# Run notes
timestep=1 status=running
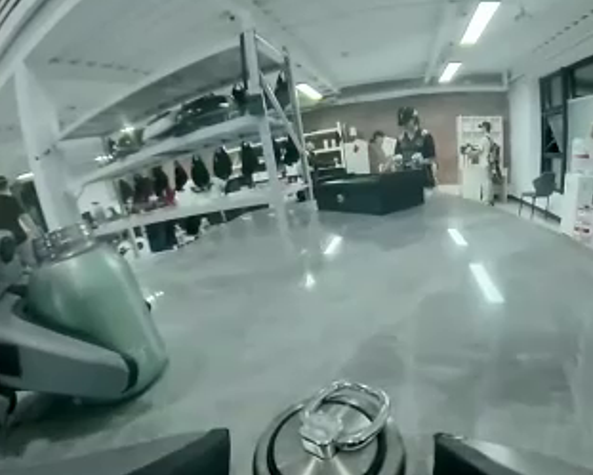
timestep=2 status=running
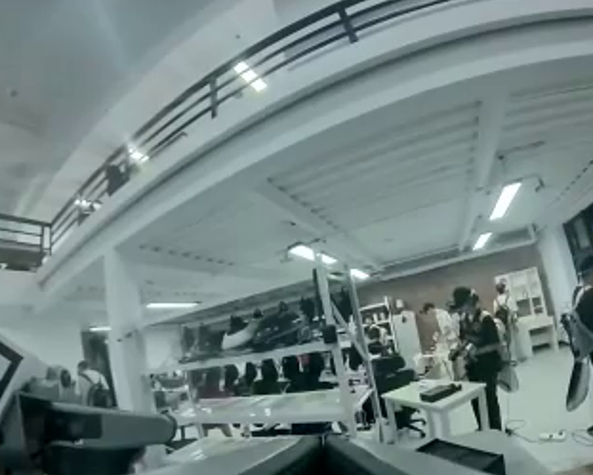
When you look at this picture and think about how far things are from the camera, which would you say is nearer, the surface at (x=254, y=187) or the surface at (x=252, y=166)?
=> The surface at (x=252, y=166)
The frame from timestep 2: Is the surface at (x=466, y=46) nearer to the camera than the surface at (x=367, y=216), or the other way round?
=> The surface at (x=466, y=46)
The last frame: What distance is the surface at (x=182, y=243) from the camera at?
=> 372.2 cm
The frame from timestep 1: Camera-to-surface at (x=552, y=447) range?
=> 7.7 cm
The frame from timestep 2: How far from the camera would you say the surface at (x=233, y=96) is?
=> 254.5 cm
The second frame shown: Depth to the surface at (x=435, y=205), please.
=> 380.4 cm
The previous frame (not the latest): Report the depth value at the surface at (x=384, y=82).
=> 580.5 cm
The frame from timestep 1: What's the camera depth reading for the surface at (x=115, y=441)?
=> 14.3 cm
